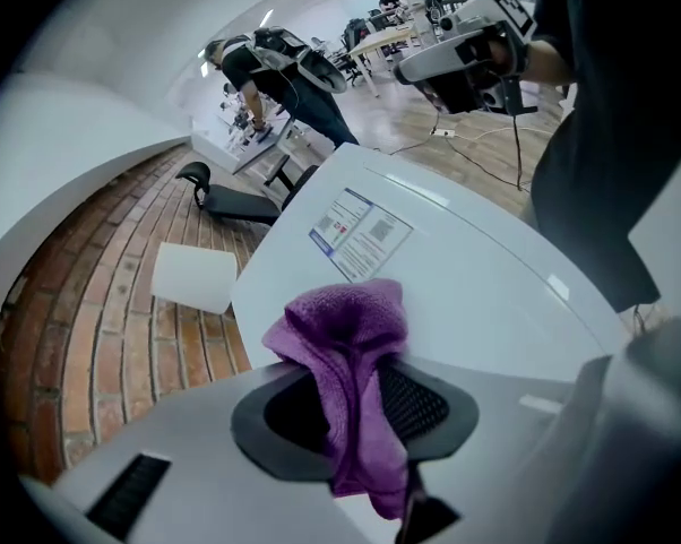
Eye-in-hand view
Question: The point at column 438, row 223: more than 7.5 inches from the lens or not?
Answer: nope

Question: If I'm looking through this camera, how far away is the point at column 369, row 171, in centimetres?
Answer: About 16.2 centimetres.

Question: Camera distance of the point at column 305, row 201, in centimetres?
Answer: Close to 20.3 centimetres.

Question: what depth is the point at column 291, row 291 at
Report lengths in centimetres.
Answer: Around 17.8 centimetres.

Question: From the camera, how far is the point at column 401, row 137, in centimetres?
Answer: About 138.4 centimetres from the camera.

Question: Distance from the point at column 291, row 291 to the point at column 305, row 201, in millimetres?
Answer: The distance is about 111 millimetres.

